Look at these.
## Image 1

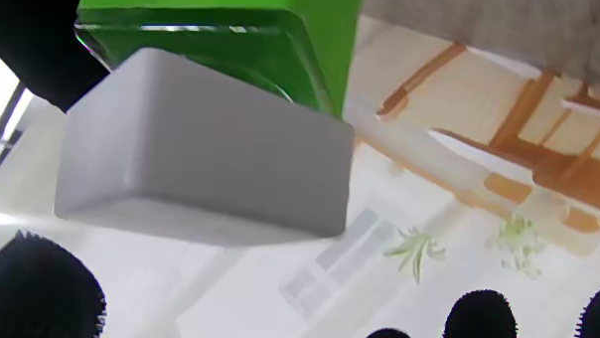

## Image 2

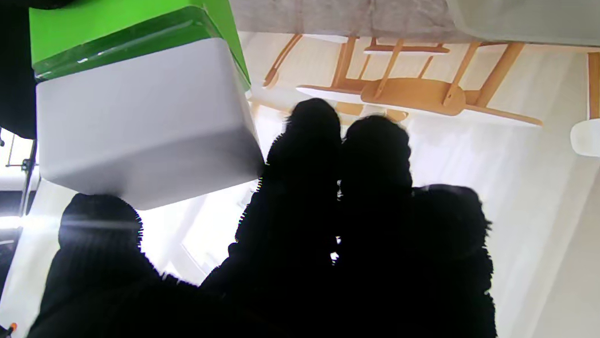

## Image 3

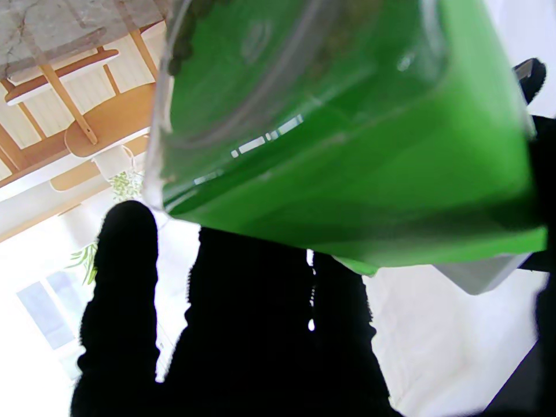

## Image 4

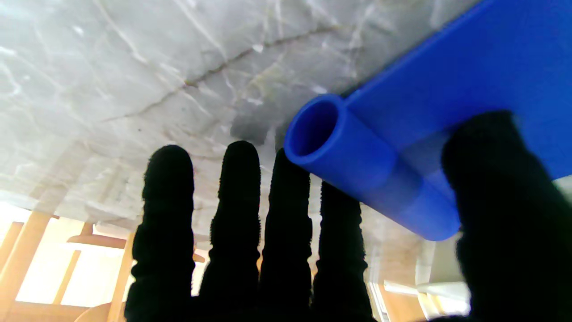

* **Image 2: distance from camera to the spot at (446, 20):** 17.2 inches
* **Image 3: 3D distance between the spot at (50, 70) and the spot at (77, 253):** 9.6 inches
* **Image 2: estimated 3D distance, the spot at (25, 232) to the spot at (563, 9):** 57.8 inches
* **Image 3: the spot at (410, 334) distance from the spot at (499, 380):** 13.2 inches
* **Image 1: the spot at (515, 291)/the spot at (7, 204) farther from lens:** the spot at (7, 204)
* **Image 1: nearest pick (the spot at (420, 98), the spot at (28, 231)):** the spot at (420, 98)
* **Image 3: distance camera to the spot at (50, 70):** 16.3 inches
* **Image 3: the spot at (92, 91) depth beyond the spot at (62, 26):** 4.2 inches
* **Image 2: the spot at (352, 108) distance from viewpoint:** 22.0 inches
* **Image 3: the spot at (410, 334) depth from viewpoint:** 25.5 inches
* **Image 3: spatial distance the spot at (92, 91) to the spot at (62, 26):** 4.5 inches
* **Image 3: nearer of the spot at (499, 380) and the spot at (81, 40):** the spot at (81, 40)
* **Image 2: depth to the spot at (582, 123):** 14.3 inches
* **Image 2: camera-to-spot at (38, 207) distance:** 41.0 inches
